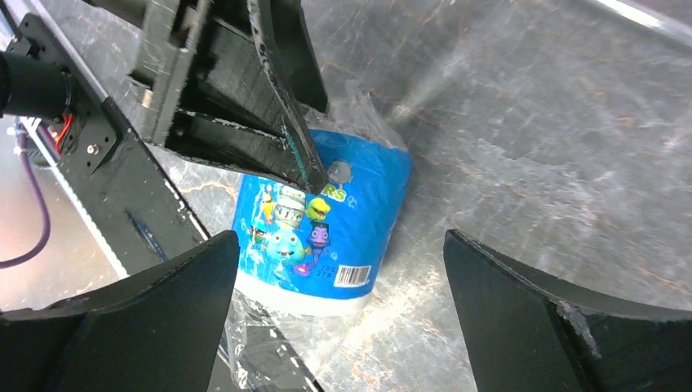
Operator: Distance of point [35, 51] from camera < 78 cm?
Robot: yes
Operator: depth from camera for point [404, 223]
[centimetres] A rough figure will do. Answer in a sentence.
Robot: Its depth is about 29 cm.
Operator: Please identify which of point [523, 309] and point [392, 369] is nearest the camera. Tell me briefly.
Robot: Point [523, 309], by the look of it.
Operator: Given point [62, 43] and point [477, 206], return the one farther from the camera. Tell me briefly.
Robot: Looks like point [62, 43].
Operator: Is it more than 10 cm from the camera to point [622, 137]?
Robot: yes
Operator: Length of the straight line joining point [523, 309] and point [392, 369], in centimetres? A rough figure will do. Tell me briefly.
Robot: About 25 cm.
